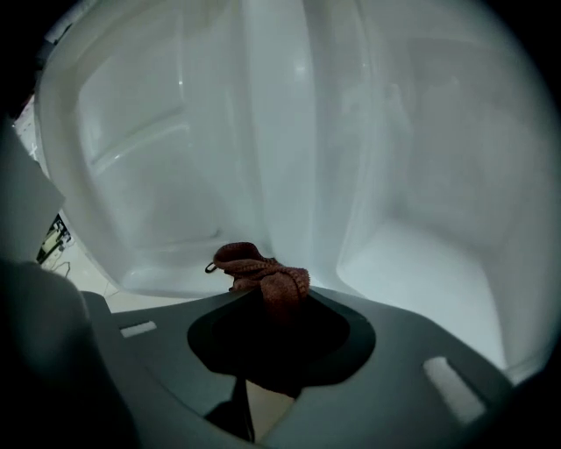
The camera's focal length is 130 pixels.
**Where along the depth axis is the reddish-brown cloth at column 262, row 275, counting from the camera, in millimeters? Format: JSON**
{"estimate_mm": 97}

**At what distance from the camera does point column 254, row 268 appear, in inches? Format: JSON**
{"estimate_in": 4.0}

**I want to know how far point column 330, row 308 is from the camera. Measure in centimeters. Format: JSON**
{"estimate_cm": 6.3}

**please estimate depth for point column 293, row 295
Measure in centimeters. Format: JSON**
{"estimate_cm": 8.1}

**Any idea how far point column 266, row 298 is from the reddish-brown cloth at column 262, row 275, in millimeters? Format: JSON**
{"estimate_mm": 19}

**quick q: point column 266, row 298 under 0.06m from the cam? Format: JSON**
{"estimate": false}

